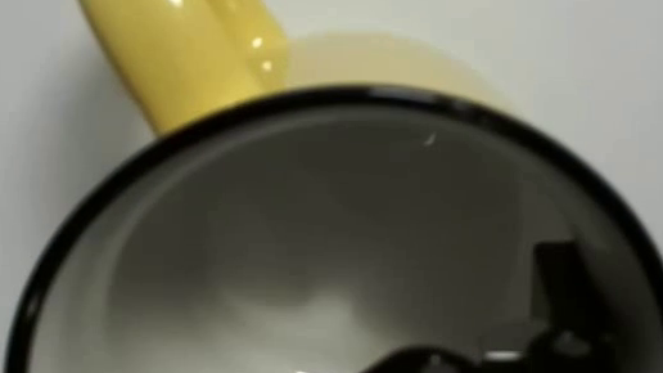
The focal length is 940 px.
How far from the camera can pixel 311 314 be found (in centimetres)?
20.4

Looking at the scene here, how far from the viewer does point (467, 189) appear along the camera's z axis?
19.4 centimetres

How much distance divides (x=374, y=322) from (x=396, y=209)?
2.6 centimetres

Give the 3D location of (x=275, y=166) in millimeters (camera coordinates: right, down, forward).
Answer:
(-11, -4, 199)

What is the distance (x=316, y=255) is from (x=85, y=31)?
66 millimetres

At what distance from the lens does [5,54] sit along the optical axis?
20.3 cm

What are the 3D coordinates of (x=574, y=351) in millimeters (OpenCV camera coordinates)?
(33, 22, 123)

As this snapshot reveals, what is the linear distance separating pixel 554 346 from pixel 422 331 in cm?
8.1

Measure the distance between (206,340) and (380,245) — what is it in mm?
42

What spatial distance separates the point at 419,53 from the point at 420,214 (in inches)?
1.33

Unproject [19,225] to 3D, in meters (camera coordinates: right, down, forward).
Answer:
(-0.067, 0.009, 0.214)

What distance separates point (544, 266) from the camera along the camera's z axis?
6.11 inches

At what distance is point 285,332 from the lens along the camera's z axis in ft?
0.663

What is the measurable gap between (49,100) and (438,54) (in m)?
0.082

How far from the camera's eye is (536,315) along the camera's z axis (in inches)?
6.17

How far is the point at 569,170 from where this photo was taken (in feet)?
0.414

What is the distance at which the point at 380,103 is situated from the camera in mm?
123

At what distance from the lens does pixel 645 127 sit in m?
0.210
